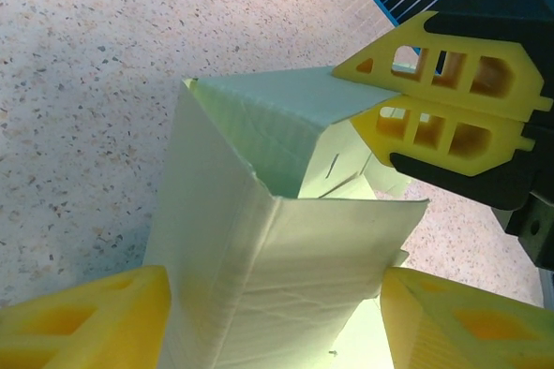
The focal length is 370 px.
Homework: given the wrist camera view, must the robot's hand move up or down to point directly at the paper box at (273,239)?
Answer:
up
